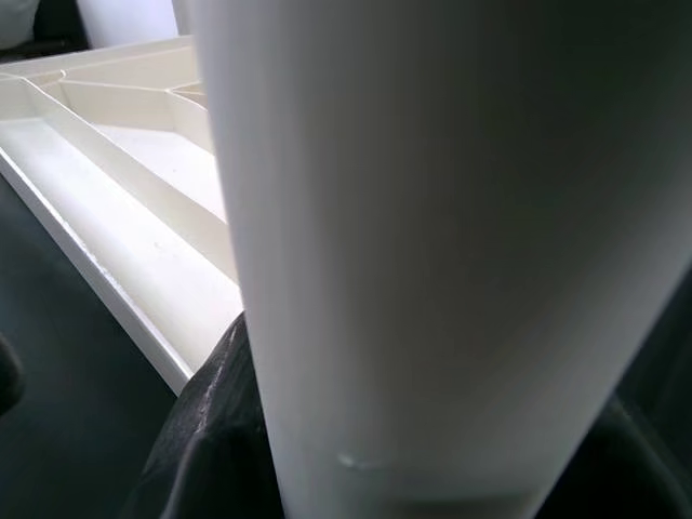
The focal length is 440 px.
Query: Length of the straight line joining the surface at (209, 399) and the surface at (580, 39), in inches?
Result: 2.4 in or so.
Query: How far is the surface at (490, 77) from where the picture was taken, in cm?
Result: 4.1 cm.
